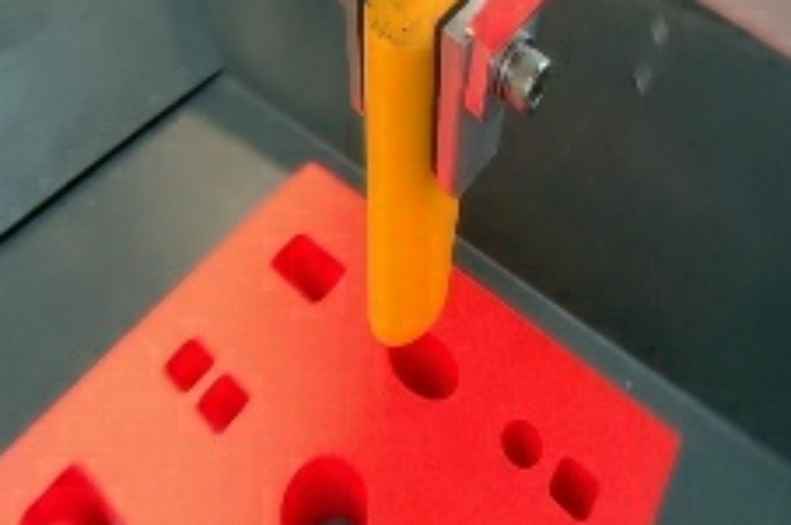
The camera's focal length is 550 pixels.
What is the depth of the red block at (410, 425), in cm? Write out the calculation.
Actual span ≈ 28.2 cm
Endpoints: (36, 425), (663, 425)
Span in pixels = 663 − 36 = 627 px
Distance = focal length × actual span / span in pixels = 550 × 28.2 / 627 = 24.7 cm
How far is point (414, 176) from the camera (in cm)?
14.1
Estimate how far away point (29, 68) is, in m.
0.387
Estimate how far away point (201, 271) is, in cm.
29.1
